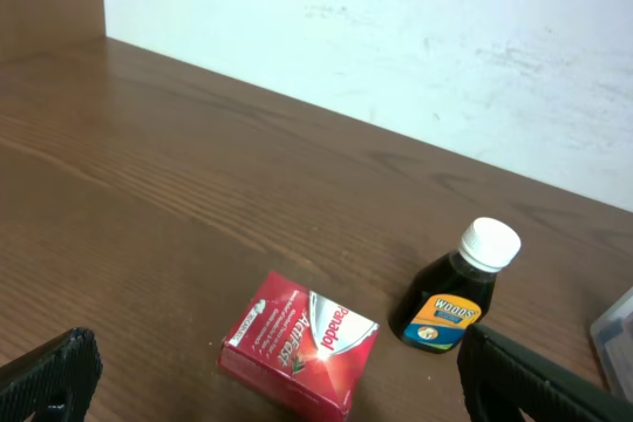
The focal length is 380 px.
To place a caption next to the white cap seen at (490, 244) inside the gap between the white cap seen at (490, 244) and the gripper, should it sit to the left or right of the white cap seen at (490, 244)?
left
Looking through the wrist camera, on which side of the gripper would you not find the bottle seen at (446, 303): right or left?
left
